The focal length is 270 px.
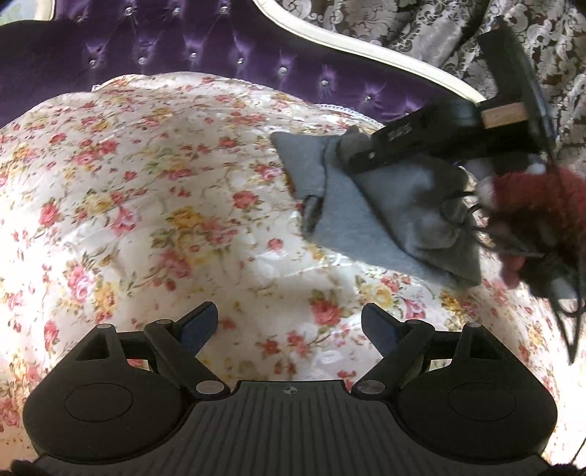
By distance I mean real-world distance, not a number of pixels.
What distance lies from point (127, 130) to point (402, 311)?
1.065ft

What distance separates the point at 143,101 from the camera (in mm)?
309

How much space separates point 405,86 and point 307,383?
0.592 meters

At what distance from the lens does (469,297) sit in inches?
8.71

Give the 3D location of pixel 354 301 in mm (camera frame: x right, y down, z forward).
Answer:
(47, 42, 191)

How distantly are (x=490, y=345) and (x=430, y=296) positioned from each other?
5.83 inches

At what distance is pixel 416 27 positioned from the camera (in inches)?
15.12

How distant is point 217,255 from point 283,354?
80 millimetres

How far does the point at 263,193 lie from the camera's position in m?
0.238

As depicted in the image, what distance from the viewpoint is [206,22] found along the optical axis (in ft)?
1.241

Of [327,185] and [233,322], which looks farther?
[327,185]

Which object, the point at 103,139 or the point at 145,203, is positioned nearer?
the point at 145,203

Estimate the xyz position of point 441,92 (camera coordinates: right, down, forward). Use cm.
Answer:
(33.8, -33.5, 46.4)

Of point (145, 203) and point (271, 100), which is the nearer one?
point (145, 203)

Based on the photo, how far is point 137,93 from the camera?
0.327m

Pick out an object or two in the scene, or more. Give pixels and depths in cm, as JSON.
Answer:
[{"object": "grey cloth", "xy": [370, 216], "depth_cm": 23.0}, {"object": "floral bedspread", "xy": [146, 183], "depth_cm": 20.0}]

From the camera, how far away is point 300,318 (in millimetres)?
173

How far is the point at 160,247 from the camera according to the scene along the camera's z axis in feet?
0.550
